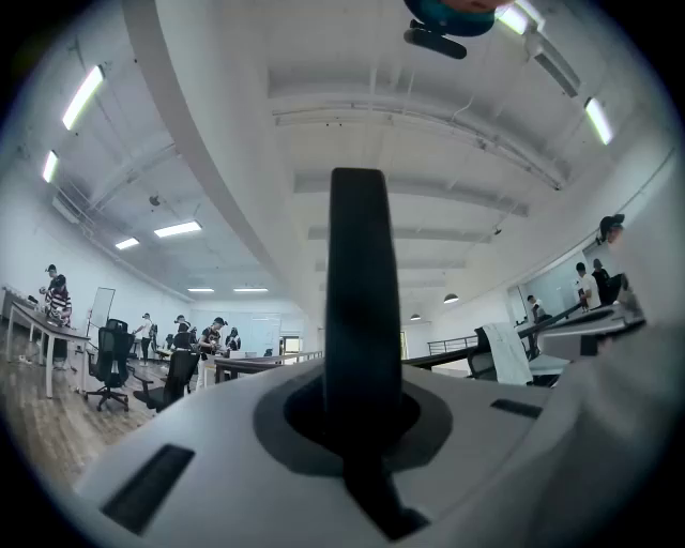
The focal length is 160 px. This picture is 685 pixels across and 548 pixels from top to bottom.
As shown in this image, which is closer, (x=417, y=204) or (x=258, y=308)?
(x=417, y=204)

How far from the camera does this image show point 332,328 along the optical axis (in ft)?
0.197

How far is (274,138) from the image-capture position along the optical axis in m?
1.632

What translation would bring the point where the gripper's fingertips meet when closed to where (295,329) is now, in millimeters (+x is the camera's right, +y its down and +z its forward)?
(-1618, 1799, 5054)

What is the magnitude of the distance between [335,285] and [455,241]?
5166 mm

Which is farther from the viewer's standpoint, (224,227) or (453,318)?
(453,318)

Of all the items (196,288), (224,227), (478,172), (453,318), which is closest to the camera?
(478,172)

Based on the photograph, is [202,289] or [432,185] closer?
[432,185]

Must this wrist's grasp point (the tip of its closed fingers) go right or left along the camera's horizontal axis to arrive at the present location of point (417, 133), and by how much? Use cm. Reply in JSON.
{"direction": "right", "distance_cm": 102.2}

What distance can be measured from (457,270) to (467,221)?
2471mm

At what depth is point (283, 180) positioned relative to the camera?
2.134 m

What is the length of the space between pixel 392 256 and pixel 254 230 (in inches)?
66.69

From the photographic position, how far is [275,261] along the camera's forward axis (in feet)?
6.622

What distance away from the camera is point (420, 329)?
6680 mm

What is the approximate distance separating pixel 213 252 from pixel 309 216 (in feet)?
9.817

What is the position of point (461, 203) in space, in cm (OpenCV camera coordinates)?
(259.4, -155.1, 293.2)

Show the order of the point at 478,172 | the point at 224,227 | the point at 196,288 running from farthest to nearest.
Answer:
the point at 196,288, the point at 224,227, the point at 478,172

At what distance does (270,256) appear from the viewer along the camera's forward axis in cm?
185.5

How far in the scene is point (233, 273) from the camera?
15.507 feet

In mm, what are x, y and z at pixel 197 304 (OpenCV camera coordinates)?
(-5278, 1096, 4611)

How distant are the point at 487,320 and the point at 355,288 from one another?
631.7 cm

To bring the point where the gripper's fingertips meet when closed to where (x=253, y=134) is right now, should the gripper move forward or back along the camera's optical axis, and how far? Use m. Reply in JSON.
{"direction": "forward", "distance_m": 1.051}

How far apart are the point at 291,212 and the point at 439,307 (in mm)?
6570

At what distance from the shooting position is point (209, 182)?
2.941ft

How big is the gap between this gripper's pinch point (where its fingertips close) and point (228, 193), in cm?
144.7

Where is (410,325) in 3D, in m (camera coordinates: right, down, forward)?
(2.979, 2.320, 6.755)

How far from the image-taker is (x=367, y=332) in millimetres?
60
